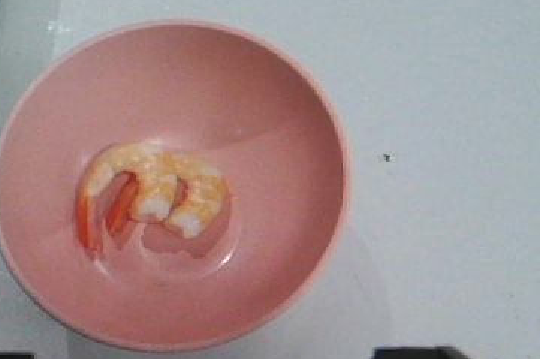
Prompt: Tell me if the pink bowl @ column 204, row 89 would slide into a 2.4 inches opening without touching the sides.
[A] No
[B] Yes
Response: [A] No

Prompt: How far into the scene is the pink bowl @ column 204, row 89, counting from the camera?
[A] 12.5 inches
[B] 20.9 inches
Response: [A] 12.5 inches

